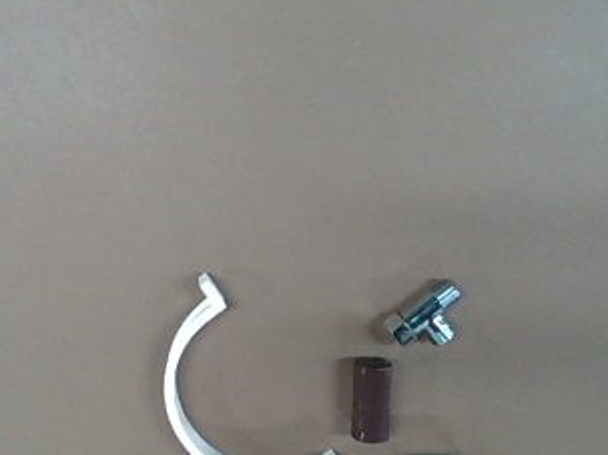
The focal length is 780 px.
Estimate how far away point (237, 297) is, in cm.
60.0
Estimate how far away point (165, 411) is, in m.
0.621
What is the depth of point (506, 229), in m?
0.581
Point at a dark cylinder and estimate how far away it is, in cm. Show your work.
Location: (372, 373)
Endpoints: (370, 442), (373, 358)
Apparent span = sqrt((373 - 370)**2 + (442 - 358)**2) = 84 px
Physical span ~ 6.4 cm
Distance = focal length * physical span / apparent span = 780 * 6.4 / 84 = 59.4 cm
